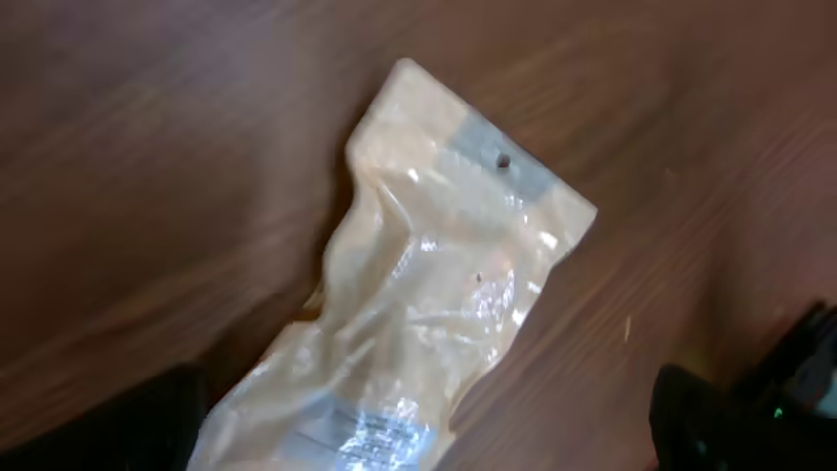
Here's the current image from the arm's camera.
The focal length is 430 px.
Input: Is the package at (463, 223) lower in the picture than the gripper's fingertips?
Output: No
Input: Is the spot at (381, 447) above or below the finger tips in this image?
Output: Below
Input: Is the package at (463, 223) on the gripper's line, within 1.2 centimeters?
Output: No
